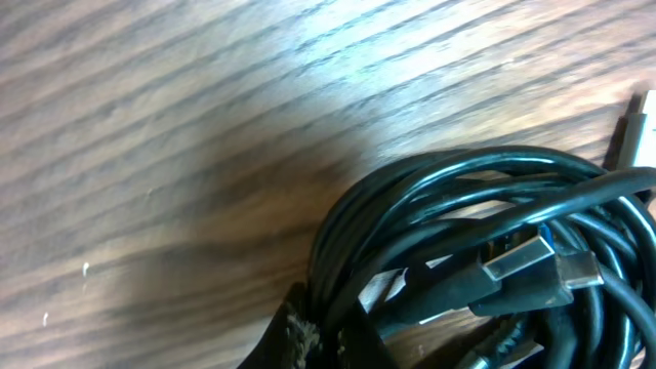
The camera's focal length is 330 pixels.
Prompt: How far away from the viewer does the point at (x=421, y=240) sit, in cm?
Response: 8.9 cm

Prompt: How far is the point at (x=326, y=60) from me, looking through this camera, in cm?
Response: 9.3 cm

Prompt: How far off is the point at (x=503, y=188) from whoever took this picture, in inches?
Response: 3.6 in

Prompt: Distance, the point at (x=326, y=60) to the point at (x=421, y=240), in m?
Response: 0.056 m

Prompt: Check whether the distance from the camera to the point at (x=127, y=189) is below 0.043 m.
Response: no

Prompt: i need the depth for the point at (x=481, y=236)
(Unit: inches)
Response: 3.3 in

